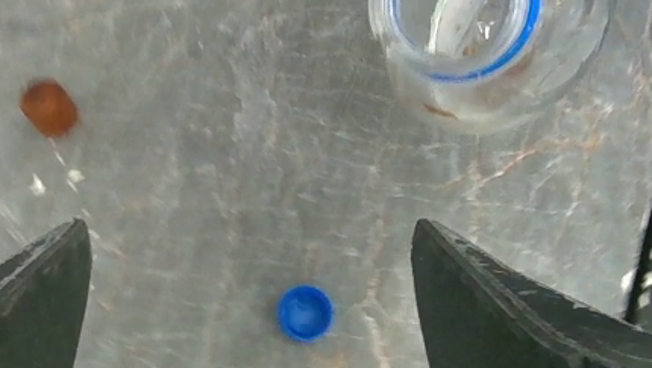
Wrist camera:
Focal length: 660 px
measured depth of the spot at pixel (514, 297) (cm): 10
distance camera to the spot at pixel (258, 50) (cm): 44
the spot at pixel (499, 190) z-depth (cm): 41
